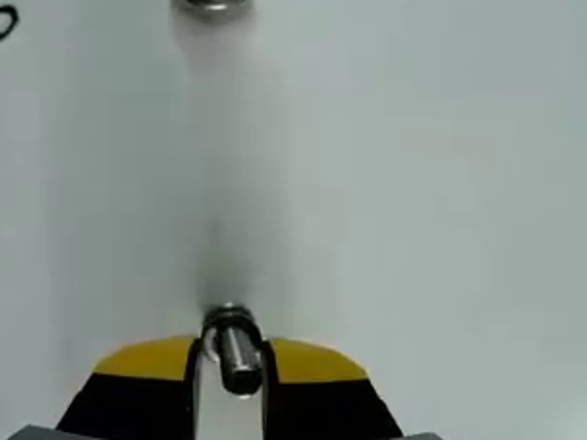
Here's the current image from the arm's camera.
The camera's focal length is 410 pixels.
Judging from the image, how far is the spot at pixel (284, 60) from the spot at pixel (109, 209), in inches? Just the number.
3.6
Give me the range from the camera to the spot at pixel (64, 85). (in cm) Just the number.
13.8
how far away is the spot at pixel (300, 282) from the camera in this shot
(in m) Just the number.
0.155
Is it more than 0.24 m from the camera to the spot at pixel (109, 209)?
No.
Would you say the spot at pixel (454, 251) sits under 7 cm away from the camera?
No.
